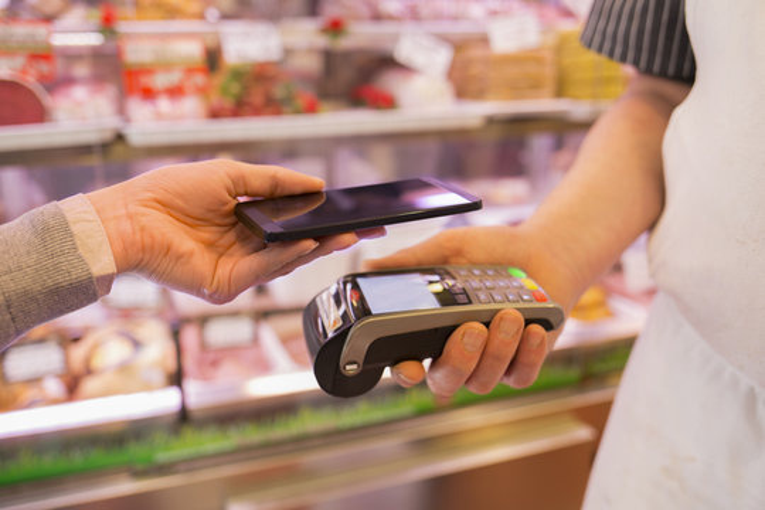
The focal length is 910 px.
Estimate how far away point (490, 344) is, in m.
0.545
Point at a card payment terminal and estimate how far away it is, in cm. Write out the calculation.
Location: (408, 316)
Edge pixels: (309, 344), (536, 285)
Apparent size = sqrt((536 - 309)^2 + (344 - 285)^2) = 235 px
Physical size: about 14.0 cm
Distance = focal length * physical size / apparent size = 910 * 14.0 / 235 = 54.2 cm
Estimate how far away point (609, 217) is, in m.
0.617
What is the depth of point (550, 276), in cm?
60.6
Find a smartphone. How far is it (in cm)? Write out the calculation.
Location: (352, 208)
Edge pixels: (241, 220), (476, 197)
Apparent size = sqrt((476 - 241)^2 + (220 - 197)^2) = 236 px
Physical size: about 14.2 cm
Distance = focal length * physical size / apparent size = 910 * 14.2 / 236 = 54.8 cm
